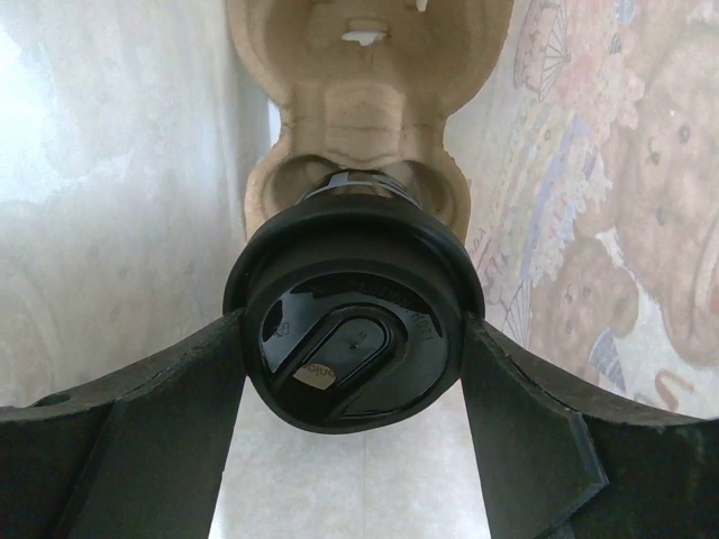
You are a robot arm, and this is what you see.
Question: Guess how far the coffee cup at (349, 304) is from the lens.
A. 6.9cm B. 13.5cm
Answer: B

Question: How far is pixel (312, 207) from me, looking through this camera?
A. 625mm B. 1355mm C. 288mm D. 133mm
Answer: D

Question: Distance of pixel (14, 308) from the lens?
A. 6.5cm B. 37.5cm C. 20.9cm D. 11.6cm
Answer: C

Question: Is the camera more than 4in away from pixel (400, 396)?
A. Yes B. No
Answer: A

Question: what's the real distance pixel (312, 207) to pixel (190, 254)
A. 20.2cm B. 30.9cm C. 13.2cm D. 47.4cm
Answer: C

